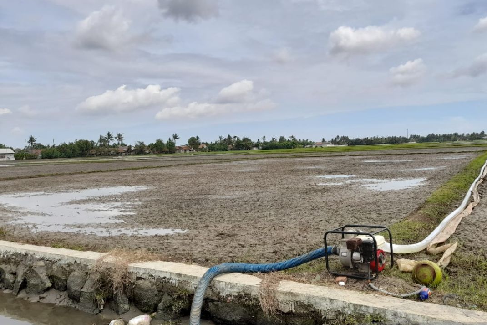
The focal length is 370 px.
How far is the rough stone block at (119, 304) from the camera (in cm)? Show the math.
Endpoints: (119, 292), (119, 314)
Actual size ≈ 29.1 cm
Apparent size = 314 - 292 = 22 px
Depth = focal length × actual size / apparent size = 370 × 29.1 / 22 = 489.4 cm
